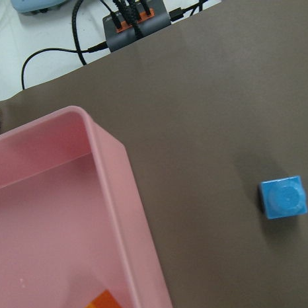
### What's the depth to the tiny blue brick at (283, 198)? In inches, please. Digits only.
9.2

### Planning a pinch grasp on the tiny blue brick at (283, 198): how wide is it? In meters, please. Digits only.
0.036

